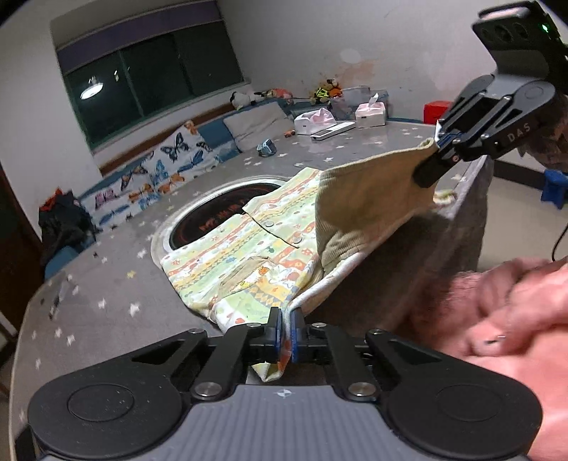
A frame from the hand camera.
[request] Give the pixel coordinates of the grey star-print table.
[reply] (114, 284)
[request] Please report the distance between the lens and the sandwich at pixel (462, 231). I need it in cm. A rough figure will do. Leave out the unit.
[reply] Not in this picture.
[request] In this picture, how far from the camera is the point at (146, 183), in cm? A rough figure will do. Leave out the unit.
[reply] 179
